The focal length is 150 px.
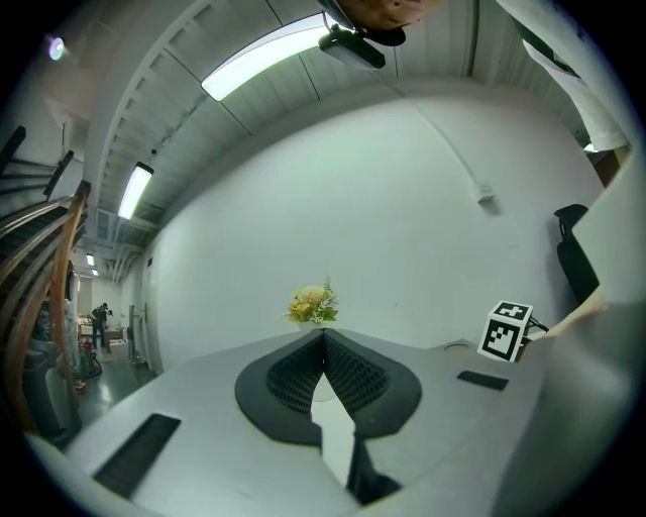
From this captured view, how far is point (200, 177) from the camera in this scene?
55.62 inches

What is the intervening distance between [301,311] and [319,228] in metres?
0.411

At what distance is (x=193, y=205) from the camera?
130.3 centimetres

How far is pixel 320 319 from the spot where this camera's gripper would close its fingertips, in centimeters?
28.4

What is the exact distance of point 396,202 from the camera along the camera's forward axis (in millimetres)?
587

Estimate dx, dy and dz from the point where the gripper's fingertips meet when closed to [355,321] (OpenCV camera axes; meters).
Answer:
(0.127, 0.204, 0.451)

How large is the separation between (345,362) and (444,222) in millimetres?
663

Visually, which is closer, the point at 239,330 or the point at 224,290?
the point at 239,330

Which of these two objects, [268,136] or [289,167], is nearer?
[289,167]

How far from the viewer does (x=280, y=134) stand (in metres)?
0.989

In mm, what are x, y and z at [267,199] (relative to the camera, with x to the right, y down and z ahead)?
(-322, -345, 861)

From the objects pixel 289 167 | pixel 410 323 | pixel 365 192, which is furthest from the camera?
pixel 289 167

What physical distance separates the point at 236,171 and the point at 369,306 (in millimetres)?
1387

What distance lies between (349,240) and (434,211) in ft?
1.231

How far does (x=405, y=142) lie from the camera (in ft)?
2.018

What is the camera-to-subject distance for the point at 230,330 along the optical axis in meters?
0.783

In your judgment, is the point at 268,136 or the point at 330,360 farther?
the point at 268,136

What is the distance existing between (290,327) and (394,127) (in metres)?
1.189

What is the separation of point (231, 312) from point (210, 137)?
5.357 ft

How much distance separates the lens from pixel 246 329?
74.0 centimetres

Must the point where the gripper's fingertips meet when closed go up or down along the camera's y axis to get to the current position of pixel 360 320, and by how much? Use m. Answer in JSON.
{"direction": "down", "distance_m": 0.197}

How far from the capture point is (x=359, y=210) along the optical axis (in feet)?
2.102

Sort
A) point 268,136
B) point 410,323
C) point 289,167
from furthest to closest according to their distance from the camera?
1. point 268,136
2. point 289,167
3. point 410,323

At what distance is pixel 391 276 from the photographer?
54.6 cm

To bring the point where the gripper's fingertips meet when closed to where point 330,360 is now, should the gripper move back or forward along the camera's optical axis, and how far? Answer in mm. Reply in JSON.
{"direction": "back", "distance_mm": 19}

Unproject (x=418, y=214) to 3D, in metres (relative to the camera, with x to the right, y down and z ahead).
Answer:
(0.394, -0.169, 0.545)

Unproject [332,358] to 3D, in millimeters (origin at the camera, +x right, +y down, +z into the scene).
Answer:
(7, 68, 89)
